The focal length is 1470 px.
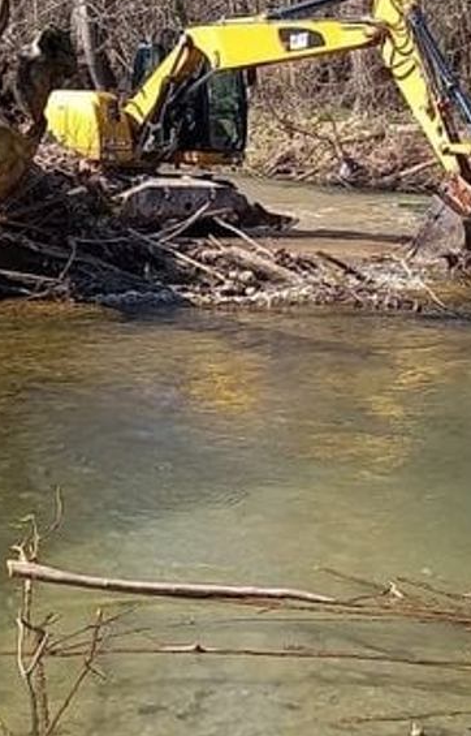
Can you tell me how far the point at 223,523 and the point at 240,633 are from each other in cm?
113

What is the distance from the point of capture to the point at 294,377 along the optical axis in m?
8.86

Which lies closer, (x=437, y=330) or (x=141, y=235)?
(x=437, y=330)

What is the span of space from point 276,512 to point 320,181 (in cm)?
1694

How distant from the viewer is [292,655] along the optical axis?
442cm

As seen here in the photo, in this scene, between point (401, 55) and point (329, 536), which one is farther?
point (401, 55)

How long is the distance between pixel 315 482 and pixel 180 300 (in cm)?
533

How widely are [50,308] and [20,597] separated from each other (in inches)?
246

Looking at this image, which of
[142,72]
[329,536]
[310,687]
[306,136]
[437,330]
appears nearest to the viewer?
[310,687]

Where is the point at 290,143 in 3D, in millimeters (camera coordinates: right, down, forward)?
(920, -3724, 24411)

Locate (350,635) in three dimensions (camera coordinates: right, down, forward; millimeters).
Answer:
(376, 870, 4803)

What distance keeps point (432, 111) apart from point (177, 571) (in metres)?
8.44

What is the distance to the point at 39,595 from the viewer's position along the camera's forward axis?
16.8ft

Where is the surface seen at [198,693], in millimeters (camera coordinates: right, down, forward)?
(-109, 961, 4359)

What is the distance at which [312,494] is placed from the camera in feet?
20.8

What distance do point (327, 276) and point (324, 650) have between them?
24.6 feet

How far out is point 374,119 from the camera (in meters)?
24.8

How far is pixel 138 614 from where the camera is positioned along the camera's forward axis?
4.96 meters

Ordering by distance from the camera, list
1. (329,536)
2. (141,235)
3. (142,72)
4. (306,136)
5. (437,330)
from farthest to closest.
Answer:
(306,136), (142,72), (141,235), (437,330), (329,536)

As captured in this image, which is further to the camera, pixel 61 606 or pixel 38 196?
pixel 38 196

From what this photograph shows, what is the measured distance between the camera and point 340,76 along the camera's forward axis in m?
26.9

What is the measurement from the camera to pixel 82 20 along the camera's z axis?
21040 millimetres

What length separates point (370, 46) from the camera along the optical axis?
13.7 m
